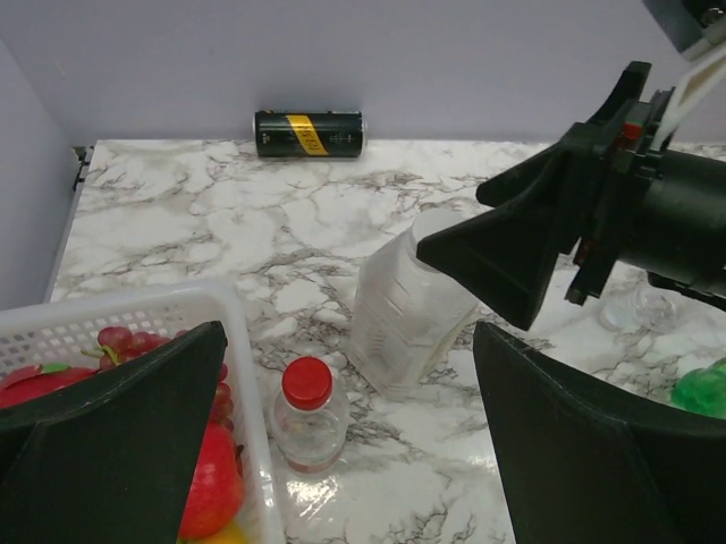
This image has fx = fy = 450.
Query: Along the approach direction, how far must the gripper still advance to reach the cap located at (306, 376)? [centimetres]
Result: 4.8cm
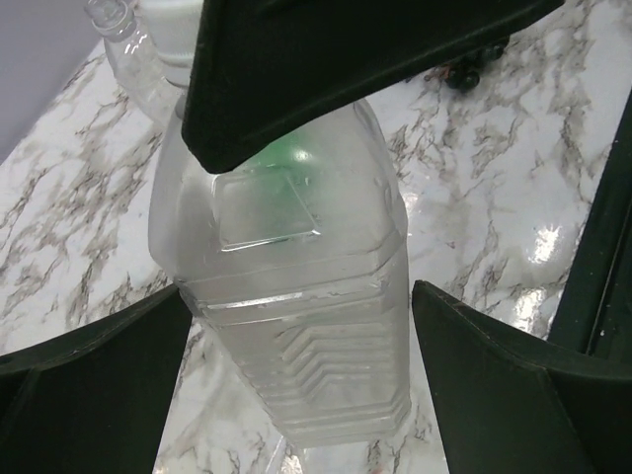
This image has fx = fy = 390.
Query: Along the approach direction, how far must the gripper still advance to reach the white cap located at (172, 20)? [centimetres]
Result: 0.9cm
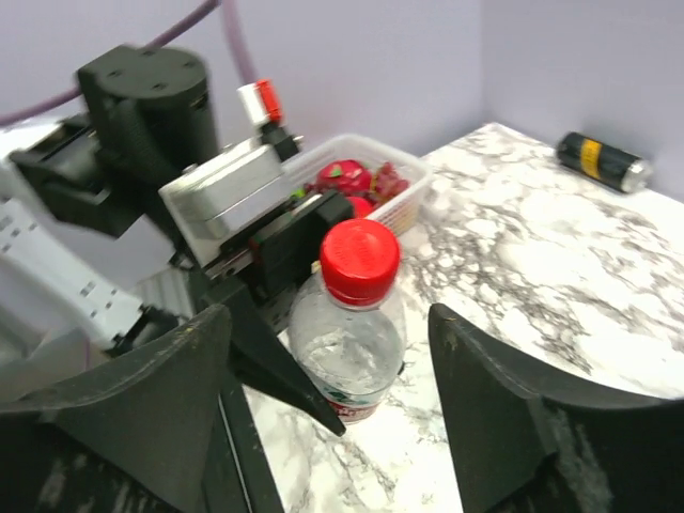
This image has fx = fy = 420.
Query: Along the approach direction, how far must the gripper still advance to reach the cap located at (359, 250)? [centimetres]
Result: 2.3cm
